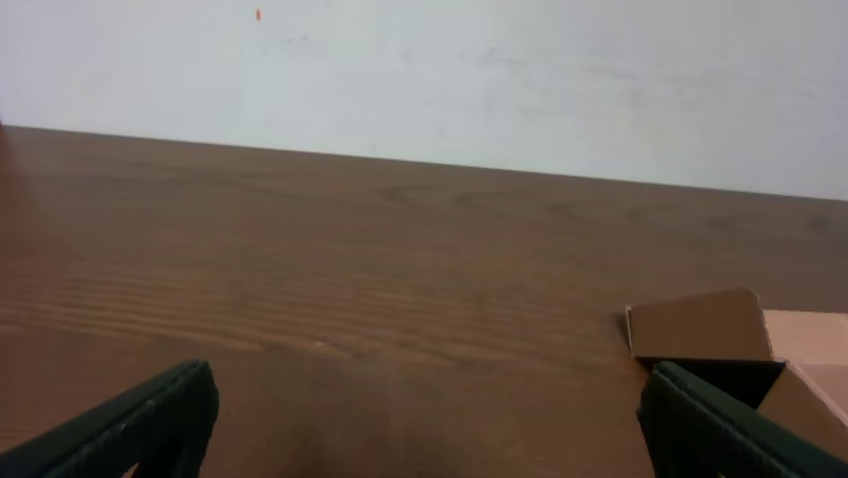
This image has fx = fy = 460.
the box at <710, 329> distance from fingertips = 9.6 inches
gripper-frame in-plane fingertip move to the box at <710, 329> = 6.7 inches right, 4.0 inches down
